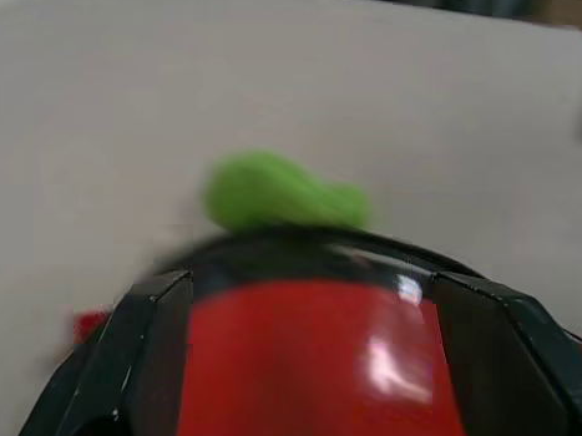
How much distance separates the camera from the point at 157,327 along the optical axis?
72 mm

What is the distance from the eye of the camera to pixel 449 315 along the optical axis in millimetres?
95

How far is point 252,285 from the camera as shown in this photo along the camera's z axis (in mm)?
198

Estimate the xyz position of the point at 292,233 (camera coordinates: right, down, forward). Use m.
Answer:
(0.000, 0.007, 0.213)

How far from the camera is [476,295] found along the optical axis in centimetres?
8.4

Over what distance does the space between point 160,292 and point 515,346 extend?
0.055 metres

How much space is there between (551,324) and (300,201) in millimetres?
147

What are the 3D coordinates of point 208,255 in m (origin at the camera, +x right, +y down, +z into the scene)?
(-0.035, 0.016, 0.208)

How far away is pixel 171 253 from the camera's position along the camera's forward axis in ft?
0.731

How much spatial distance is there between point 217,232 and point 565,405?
0.192 metres

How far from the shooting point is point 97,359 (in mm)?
64

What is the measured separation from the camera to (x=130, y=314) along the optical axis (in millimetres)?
72

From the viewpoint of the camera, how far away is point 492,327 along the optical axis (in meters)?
0.078

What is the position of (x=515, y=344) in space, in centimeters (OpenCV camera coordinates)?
(3.3, 1.8, 7.1)

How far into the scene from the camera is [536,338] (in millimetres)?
70

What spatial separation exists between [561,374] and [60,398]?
0.065m
